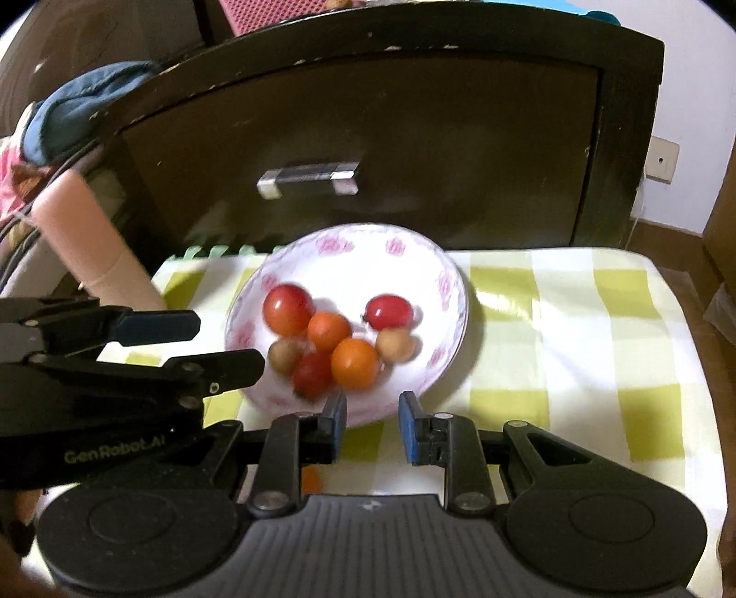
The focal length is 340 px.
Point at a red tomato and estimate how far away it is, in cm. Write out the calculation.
Location: (287, 306)
Edge pixels: (276, 333), (298, 286)
Span in pixels = √((298 - 276)² + (333 - 286)²) = 52 px
True span ≈ 3.9 cm
Distance from the camera = focal length × true span / span in pixels = 340 × 3.9 / 52 = 25.5 cm
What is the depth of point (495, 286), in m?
0.272
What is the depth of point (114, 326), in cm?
14.1
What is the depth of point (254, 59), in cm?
19.7
